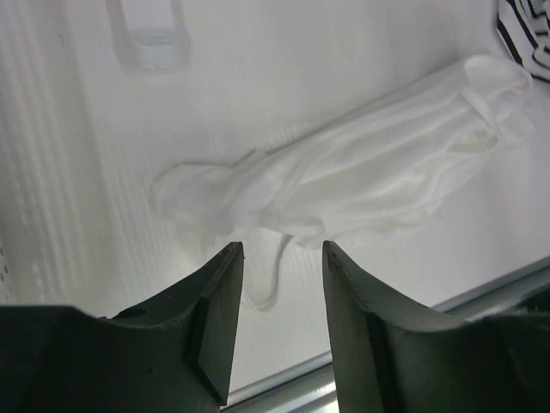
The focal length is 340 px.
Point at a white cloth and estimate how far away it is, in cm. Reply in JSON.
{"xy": [375, 172], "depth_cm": 26.6}
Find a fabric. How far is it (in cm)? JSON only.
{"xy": [524, 19], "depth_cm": 31.8}
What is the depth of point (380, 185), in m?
0.263
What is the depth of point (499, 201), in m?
0.349
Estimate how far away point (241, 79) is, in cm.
24.2
